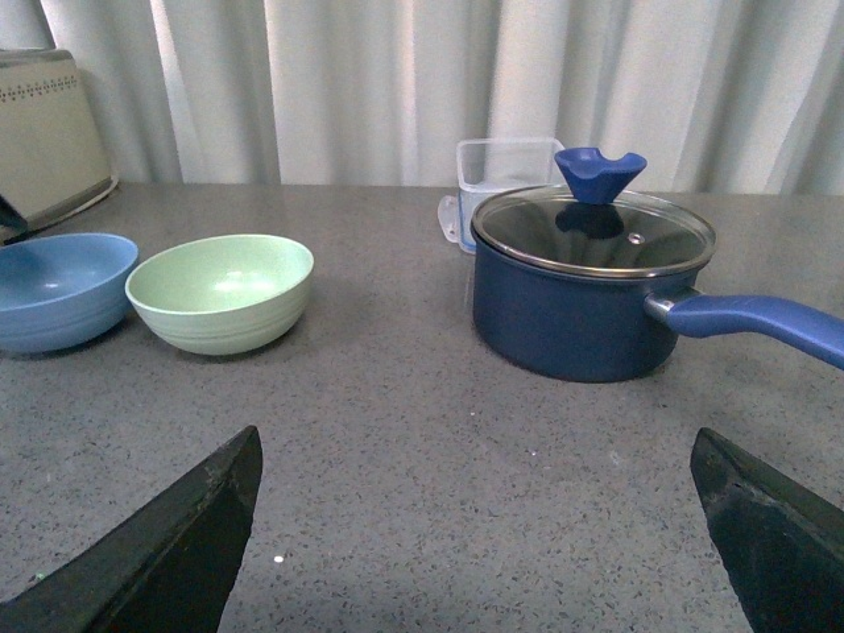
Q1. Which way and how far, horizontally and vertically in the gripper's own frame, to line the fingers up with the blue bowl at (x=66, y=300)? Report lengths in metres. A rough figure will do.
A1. left 0.26m, then down 0.10m

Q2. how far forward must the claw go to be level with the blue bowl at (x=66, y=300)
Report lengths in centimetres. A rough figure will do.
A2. 24cm

